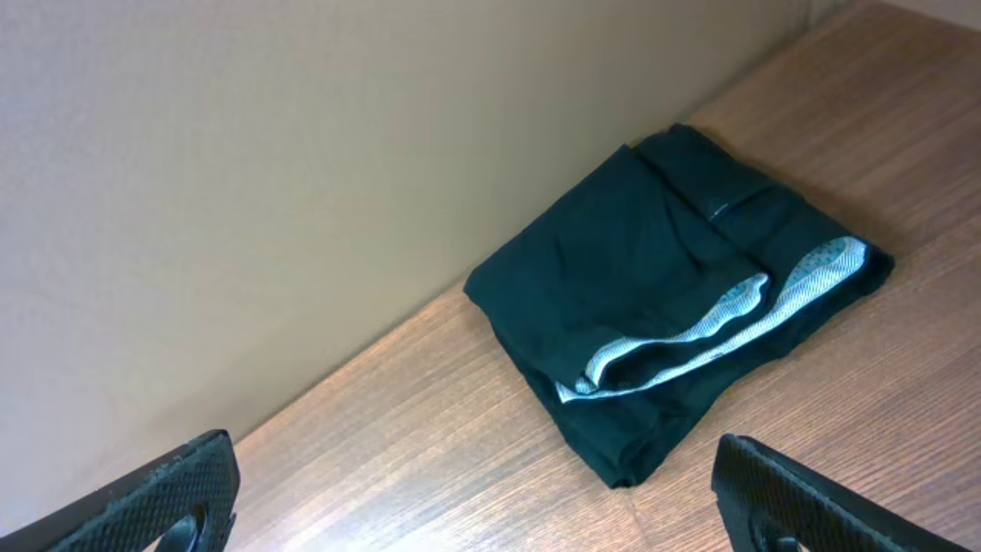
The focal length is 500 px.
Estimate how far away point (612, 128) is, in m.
0.54
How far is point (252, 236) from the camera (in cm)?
45.3
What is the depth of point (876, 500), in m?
0.32
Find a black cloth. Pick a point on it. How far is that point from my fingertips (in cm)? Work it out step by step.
Where the fingertips would meet: at (484, 457), depth ≈ 9.5 cm
Black cloth: at (676, 223), depth ≈ 44.8 cm
Forward = object depth - fingertip depth = 44.8 - 9.5 = 35.3 cm
Right of the fingertips ≈ 17.3 cm
Down from the fingertips ≈ -8.1 cm
Straight-line distance = sqrt(forward^2 + right^2 + down^2) = sqrt(35.3^2 + 17.3^2 + (-8.1)^2) = 40.1 cm
